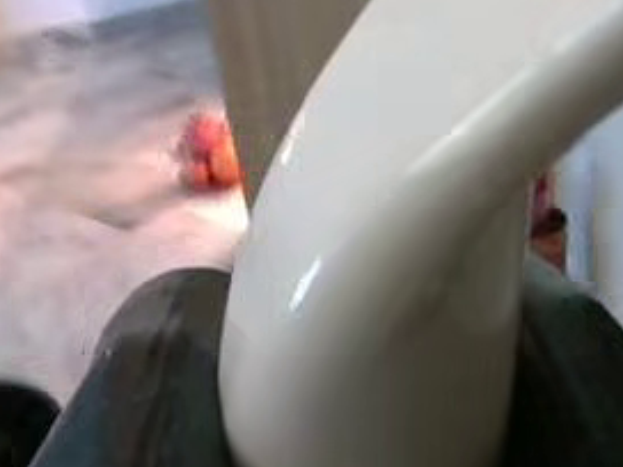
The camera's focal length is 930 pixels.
Work out which of the point at (211, 449) and the point at (576, 76) is closer to the camera.

The point at (211, 449), by the look of it.

Work out which of the point at (248, 401) and the point at (250, 104) is closer to the camera.

The point at (248, 401), by the look of it.

Distance between the point at (576, 76) and the point at (243, 49) please

~1203 mm

